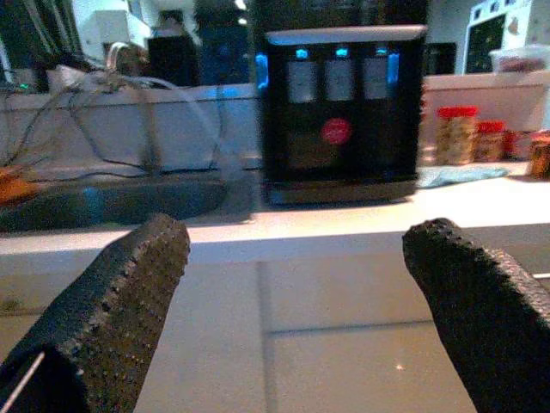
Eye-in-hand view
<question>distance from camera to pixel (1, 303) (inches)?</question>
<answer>About 19.4 inches</answer>
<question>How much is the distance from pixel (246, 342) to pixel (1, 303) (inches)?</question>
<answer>About 14.0 inches</answer>
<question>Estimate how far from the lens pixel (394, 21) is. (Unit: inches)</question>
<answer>About 20.5 inches</answer>
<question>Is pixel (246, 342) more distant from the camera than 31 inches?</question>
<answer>No</answer>
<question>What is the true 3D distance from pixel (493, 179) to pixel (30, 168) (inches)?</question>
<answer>About 45.7 inches</answer>
